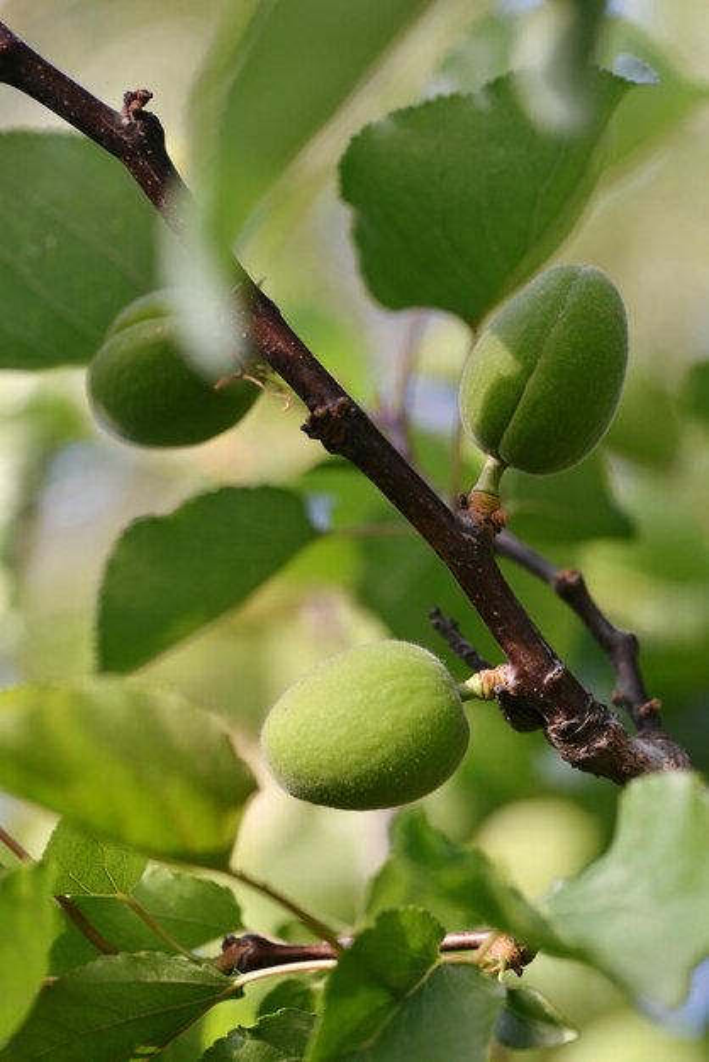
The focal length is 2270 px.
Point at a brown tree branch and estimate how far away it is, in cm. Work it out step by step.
Position in the image: (297, 954)
Edge pixels: (216, 961), (528, 950)
Size in pixels = sqrt((528 - 216)^2 + (961 - 950)^2) = 312 px
Actual size: about 5.2 cm
Depth = focal length * actual size / size in pixels = 2270 * 5.2 / 312 = 37.8 cm
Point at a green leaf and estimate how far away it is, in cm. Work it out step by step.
Position in the image: (467, 195)
Edge pixels: (362, 257), (633, 83)
Size in pixels = sqrt((633 - 362)^2 + (257 - 83)^2) = 322 px
Actual size: about 6.2 cm
Depth = focal length * actual size / size in pixels = 2270 * 6.2 / 322 = 43.7 cm
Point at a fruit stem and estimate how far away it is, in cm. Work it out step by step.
Position in the image: (487, 497)
Edge pixels: (485, 533), (491, 455)
Size in pixels = sqrt((491 - 485)^2 + (533 - 455)^2) = 78 px
Actual size: about 1.4 cm
Depth = focal length * actual size / size in pixels = 2270 * 1.4 / 78 = 40.7 cm
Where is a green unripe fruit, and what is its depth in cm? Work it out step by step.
Position in the image: (367, 728)
Edge pixels: (267, 759), (460, 701)
Size in pixels = sqrt((460 - 267)^2 + (759 - 701)^2) = 202 px
Actual size: about 3.3 cm
Depth = focal length * actual size / size in pixels = 2270 * 3.3 / 202 = 37.1 cm
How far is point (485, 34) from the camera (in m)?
0.528
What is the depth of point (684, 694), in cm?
59.2
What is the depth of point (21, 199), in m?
0.476
